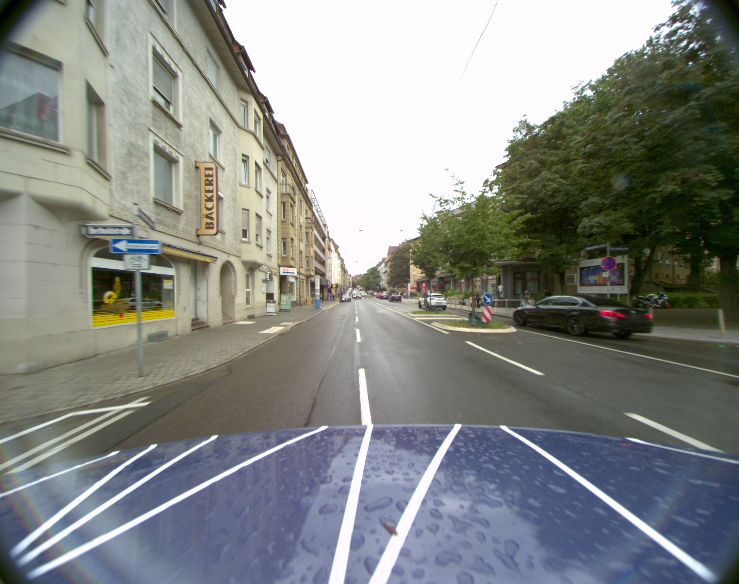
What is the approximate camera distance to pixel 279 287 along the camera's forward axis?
22.4m

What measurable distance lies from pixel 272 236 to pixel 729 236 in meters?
23.6

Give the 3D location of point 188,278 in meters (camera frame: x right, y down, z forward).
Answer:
(-7.21, -0.64, 10.25)

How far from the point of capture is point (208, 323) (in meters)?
11.4

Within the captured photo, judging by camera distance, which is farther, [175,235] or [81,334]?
[175,235]

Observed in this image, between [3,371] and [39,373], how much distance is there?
18.2 inches

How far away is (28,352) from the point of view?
515 centimetres

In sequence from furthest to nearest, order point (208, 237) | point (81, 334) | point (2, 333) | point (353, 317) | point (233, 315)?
point (353, 317) > point (233, 315) > point (208, 237) > point (81, 334) > point (2, 333)

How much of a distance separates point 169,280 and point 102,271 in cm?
260

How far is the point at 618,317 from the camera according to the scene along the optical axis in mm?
7596

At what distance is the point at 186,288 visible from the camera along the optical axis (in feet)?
32.7

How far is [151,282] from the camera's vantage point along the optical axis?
33.5 feet

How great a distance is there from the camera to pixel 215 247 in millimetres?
11927

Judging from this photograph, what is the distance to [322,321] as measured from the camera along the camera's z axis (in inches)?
644

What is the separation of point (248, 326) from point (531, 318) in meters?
13.3

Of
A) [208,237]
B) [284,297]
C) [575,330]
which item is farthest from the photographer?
[284,297]

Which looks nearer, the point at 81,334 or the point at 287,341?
the point at 81,334

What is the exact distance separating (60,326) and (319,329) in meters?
8.03

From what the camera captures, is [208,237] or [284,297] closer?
[208,237]

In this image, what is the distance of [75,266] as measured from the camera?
20.0 ft

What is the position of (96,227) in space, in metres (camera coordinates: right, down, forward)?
(-6.99, -1.73, 6.62)

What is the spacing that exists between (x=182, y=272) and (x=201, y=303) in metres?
2.01

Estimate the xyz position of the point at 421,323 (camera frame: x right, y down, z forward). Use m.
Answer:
(2.58, 1.44, 13.29)
